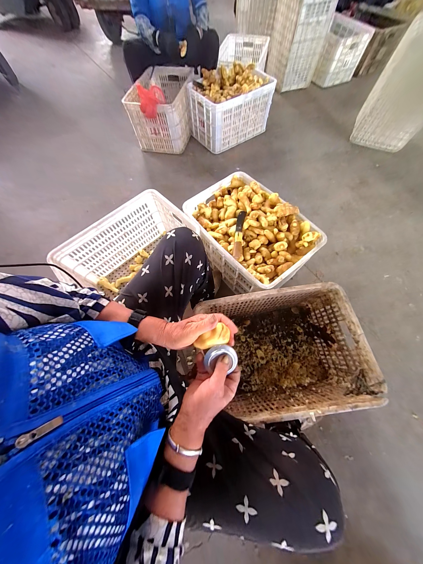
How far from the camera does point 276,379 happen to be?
743 mm

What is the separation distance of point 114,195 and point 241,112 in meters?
1.030

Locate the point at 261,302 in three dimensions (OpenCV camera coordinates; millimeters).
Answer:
(193, 79, 696)

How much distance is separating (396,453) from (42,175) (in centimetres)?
253.1

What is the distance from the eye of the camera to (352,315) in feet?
1.926

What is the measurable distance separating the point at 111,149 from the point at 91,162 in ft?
0.594

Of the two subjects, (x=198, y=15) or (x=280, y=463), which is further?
(x=198, y=15)

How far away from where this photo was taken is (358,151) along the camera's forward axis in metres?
1.338

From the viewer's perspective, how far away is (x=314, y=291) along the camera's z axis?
0.659 m

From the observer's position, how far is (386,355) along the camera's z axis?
2.611ft

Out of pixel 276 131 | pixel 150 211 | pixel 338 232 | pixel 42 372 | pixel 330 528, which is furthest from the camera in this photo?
pixel 276 131

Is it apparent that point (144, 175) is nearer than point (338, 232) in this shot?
No

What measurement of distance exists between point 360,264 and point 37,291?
1.277 metres

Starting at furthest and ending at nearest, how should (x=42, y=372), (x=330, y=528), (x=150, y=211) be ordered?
1. (x=150, y=211)
2. (x=330, y=528)
3. (x=42, y=372)

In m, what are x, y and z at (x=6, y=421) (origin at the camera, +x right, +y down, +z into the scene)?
(-0.170, 0.115, 0.148)

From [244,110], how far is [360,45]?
1.382 metres

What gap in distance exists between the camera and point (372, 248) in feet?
3.329

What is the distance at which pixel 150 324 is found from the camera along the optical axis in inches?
13.79

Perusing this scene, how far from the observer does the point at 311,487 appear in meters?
0.300

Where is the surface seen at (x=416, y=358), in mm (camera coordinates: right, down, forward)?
(903, 338, 790)

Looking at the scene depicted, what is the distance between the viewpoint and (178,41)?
1.134 metres

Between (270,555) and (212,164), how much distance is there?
72.33 inches
